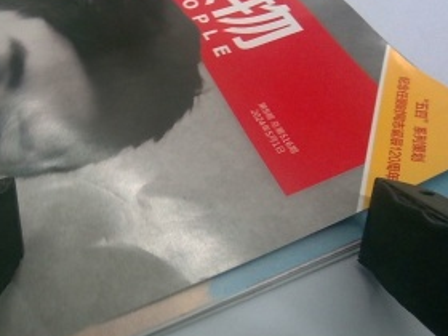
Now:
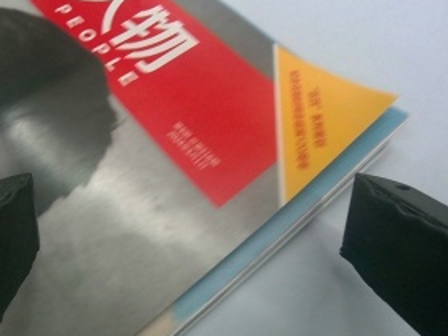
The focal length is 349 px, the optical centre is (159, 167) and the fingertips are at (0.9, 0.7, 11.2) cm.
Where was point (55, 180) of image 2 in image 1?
[128, 131]
